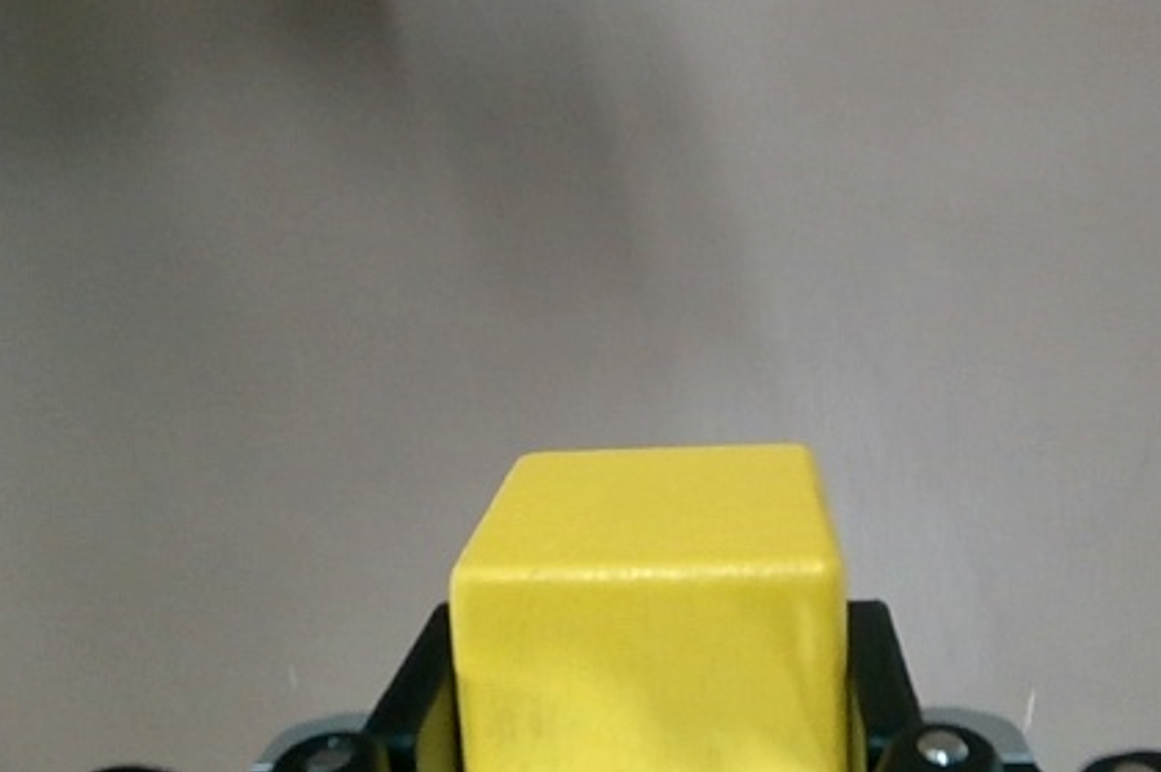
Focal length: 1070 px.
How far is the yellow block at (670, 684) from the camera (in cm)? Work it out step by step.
Actual span ~ 4.8 cm
Endpoints: (458, 689), (844, 680)
Span in the image = sqrt((844 - 458)**2 + (689 - 680)**2) = 386 px
Depth = focal length * actual span / span in the image = 1070 * 4.8 / 386 = 13.3 cm
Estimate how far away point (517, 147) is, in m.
0.398
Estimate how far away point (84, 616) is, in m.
0.392
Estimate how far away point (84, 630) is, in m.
0.392
